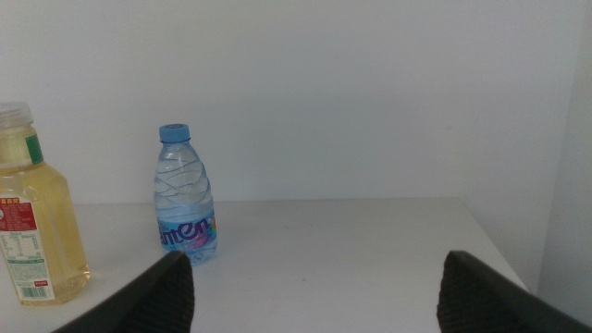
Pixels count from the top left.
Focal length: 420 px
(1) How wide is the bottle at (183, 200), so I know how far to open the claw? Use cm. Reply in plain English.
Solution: I'd say 6.2 cm.
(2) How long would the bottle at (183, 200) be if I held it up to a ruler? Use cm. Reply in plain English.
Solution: 16.5 cm.
